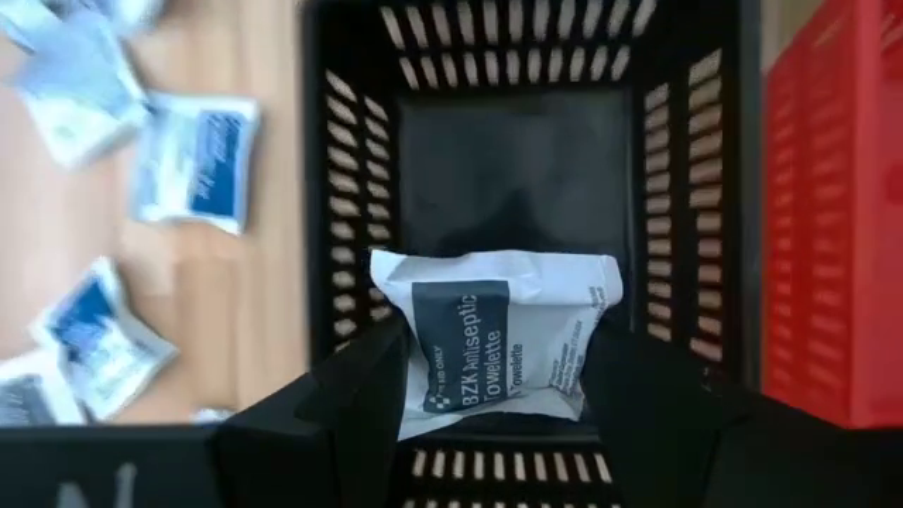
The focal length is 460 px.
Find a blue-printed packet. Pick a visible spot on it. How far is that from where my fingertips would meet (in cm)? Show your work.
Where the fingertips would meet: at (497, 338), depth ≈ 11.0 cm
Blue-printed packet: at (117, 353), depth ≈ 18.3 cm
Forward = object depth − fingertip depth = 18.3 − 11.0 = 7.3 cm
Right of the fingertips ≈ -14.7 cm
Down from the fingertips ≈ 2.0 cm
Distance = √(forward² + right² + down²) = √(7.3² + (-14.7)² + 2.0²) = 16.5 cm
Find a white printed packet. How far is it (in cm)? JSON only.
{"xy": [502, 309], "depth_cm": 10.2}
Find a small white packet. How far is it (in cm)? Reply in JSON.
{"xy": [76, 85], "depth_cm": 17.8}
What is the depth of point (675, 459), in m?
0.068
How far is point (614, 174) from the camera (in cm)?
16.1
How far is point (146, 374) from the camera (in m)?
0.182
